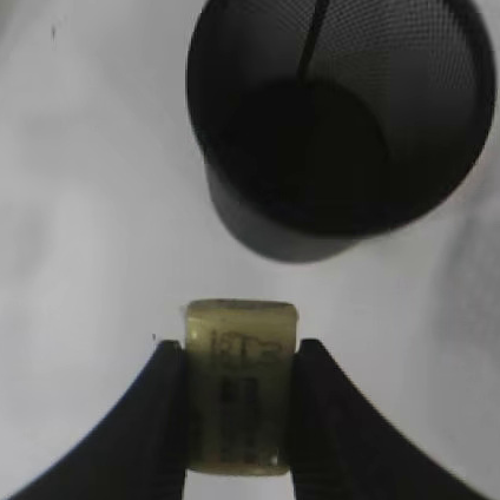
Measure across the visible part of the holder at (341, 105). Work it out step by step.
True size ≈ 7.8 cm
Opposite edges: (190, 119), (492, 119)
Apparent size = 492 − 190 = 302 px
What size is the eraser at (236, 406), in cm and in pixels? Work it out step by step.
True size ≈ 3.4 cm
Opposite edges: (234, 476), (241, 300)
Apparent size = √((241 − 234)² + (476 − 300)²) = 176 px
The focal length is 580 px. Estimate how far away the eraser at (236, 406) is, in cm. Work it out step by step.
Distance = focal length × true size / apparent size = 580 × 3.4 / 176 = 11.2 cm
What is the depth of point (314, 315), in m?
0.24
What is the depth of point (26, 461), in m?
0.24
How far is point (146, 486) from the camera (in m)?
0.07
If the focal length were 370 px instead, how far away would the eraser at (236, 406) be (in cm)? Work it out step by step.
Distance = focal length × true size / apparent size = 370 × 3.4 / 176 = 7.1 cm
